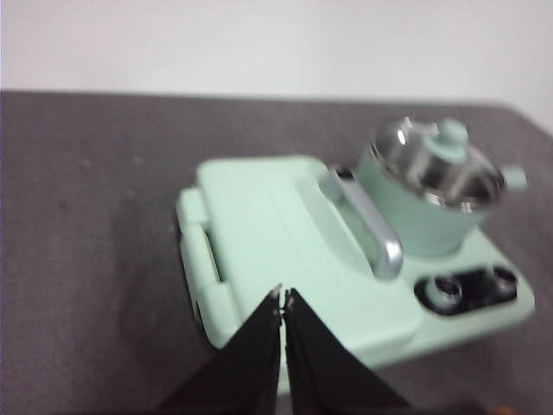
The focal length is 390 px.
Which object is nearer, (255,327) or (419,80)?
(255,327)

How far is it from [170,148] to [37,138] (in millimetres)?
175

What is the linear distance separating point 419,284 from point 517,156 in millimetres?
545

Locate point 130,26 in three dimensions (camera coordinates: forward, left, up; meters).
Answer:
(0.618, 0.238, 0.285)

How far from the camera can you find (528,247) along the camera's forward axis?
59.7cm

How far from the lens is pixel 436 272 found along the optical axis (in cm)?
43.2

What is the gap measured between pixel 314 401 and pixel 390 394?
0.014 m

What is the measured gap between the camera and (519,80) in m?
1.017

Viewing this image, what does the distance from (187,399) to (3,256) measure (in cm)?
42.7

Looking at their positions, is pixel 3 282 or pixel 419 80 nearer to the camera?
pixel 3 282

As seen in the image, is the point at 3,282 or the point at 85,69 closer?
the point at 3,282

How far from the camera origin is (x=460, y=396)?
398mm

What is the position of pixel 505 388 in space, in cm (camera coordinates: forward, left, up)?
(41.4, -23.3, -19.0)

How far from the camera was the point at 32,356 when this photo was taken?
339 millimetres

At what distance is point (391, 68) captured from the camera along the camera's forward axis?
850mm

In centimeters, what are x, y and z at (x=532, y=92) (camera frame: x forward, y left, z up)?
(106.6, -67.6, 31.4)

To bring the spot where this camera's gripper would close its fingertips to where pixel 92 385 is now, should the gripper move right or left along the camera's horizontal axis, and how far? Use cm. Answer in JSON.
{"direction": "left", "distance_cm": 16.2}

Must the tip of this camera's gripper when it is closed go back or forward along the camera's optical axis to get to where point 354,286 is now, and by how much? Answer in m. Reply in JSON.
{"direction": "forward", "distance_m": 0.236}

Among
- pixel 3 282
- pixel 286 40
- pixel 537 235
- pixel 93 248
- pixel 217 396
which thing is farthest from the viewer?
pixel 286 40

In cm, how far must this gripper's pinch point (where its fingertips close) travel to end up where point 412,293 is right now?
27.9

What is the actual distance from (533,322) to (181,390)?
1.780ft

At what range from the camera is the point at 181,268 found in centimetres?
43.7

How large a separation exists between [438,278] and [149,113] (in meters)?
0.500

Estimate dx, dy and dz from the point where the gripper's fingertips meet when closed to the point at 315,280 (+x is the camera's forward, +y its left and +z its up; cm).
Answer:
(23.2, -2.9, -3.6)

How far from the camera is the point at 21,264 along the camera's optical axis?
0.399 m

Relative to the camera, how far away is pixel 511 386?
0.418 metres

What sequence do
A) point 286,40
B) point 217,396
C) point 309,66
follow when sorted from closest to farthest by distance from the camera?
1. point 217,396
2. point 286,40
3. point 309,66
